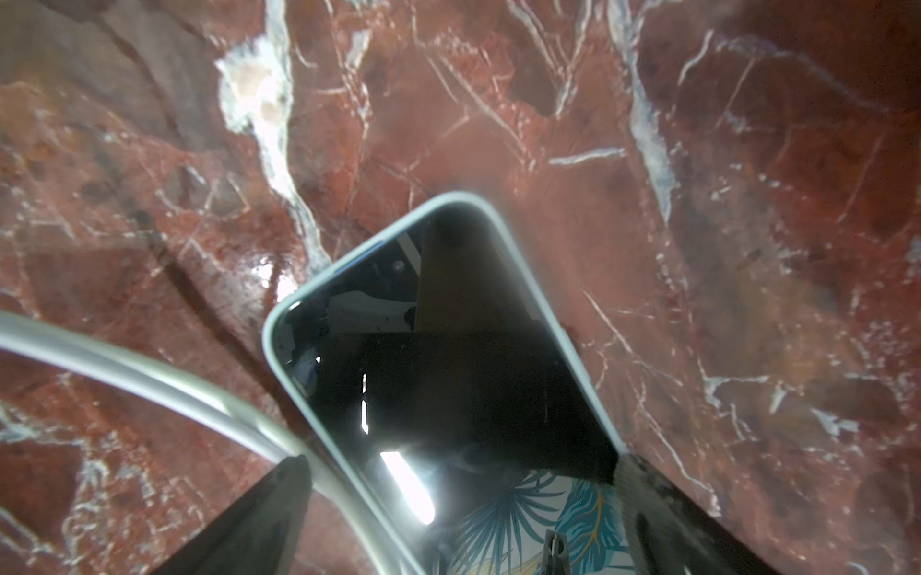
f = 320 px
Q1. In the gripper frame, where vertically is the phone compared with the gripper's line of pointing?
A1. Up by 2 cm.

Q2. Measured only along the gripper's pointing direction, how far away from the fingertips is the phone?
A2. 2 cm.

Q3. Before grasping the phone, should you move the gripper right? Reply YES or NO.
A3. NO.

